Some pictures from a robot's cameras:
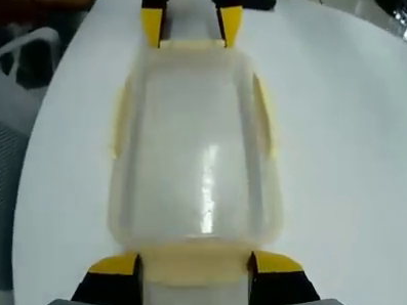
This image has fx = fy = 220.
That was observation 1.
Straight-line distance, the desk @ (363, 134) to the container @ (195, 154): 201 millimetres.
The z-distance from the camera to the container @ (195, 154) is 155 millimetres.
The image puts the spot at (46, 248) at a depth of 141 millimetres.
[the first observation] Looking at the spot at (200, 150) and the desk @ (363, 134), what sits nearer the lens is the spot at (200, 150).
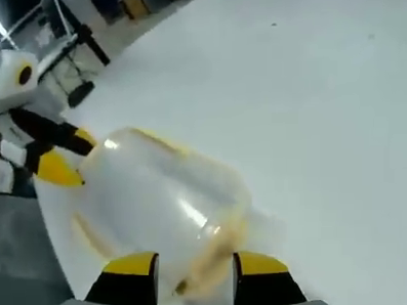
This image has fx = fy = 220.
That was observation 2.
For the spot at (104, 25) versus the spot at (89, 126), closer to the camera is the spot at (89, 126).
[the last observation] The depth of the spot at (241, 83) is 316 millimetres.
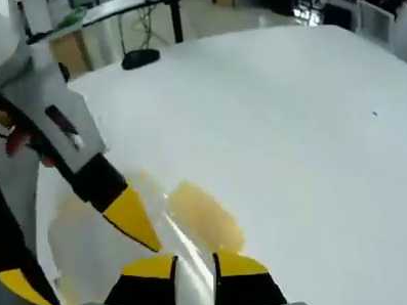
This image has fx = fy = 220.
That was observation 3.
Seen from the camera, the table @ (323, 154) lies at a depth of 272 millimetres.
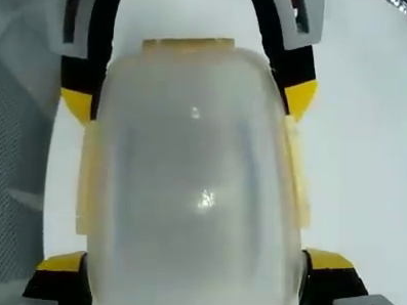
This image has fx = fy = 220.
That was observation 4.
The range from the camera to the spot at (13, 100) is 166 millimetres.
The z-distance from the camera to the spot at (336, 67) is 234 millimetres.
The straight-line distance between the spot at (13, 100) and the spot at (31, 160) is 71 millimetres.
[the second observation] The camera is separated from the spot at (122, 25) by 4362 millimetres.
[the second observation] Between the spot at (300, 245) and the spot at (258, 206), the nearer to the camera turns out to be the spot at (300, 245).
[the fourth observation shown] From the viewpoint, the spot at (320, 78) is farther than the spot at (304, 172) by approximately 43 millimetres.
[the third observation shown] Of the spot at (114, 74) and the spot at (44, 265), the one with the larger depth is the spot at (114, 74).
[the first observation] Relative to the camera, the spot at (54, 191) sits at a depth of 162 millimetres.
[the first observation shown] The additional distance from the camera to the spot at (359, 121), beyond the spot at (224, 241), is 79 millimetres.
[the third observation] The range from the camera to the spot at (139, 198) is 119 millimetres.
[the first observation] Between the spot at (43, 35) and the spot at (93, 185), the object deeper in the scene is the spot at (43, 35).
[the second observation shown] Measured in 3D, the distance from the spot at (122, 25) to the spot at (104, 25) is 577 millimetres.
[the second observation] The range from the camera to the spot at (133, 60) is 557 millimetres.
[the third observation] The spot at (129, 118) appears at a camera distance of 351 millimetres.
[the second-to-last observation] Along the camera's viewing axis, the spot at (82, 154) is 99 millimetres out.
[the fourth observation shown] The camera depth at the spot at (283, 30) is 94 millimetres.
